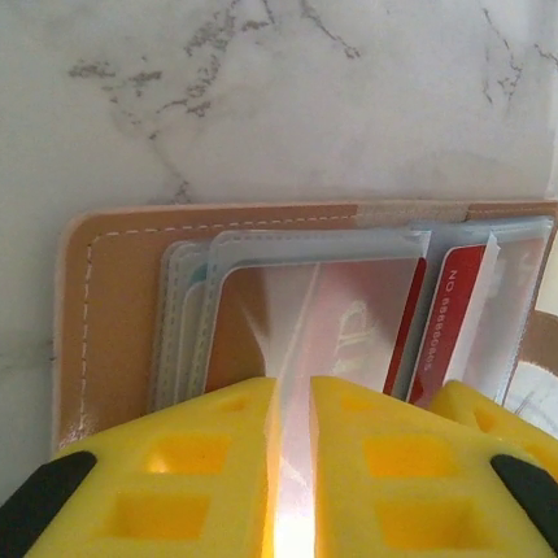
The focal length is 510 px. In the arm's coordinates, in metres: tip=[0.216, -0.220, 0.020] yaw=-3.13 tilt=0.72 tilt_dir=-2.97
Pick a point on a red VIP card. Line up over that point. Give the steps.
Red VIP card: pixel (461, 266)
Going straight down, the gripper lands at: (279, 391)
Offset right in the picture ≈ 0.052 m
Offset up in the picture ≈ 0.012 m
Picture right, in the arm's axes = (cos(yaw), sin(yaw)) = (cos(-3.13), sin(-3.13)) = (-1.000, -0.012)
Picture up, in the arm's axes = (-sin(yaw), cos(yaw)) = (0.012, -1.000)
Move = offset right * picture right + offset up * picture up = 0.052 * (-1.000, -0.012) + 0.012 * (0.012, -1.000) = (-0.052, -0.013) m
Target = tip + move = (0.216, -0.220) + (-0.052, -0.013) = (0.164, -0.233) m
Length of the move = sqrt((-0.052)^2 + (-0.013)^2) = 0.054 m
Lined up before moving (within 0.02 m)? 0.054 >= 0.02, so no
